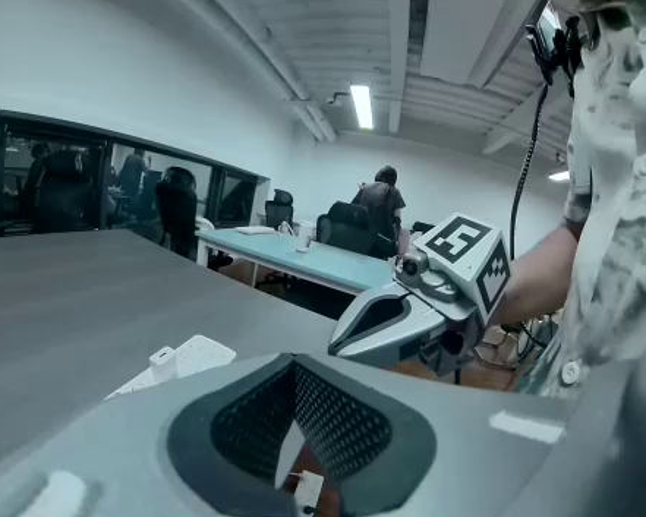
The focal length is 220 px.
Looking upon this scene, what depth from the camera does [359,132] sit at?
3.63m

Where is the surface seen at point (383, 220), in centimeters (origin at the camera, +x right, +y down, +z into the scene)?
(49.1, -30.6, 178.3)

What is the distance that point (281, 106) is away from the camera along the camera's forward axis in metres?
3.11

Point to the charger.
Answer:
[163,355]

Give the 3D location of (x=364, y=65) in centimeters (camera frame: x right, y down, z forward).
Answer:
(58.3, -232.2, 217.0)

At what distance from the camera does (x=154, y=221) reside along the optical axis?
1.88 metres

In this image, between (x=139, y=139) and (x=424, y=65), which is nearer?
(x=139, y=139)

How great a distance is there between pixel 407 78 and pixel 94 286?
3407 millimetres

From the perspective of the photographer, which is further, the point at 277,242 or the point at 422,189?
the point at 422,189

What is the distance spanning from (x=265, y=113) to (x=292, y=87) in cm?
81.3

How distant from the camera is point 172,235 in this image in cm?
130.8

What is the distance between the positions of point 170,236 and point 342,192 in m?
3.08

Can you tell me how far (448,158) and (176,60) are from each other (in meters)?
3.96

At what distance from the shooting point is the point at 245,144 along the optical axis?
2.62 metres

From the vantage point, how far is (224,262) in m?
1.63

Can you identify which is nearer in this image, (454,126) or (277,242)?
(277,242)

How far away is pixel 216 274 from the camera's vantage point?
68.4cm

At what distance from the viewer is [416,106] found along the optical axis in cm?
287.9
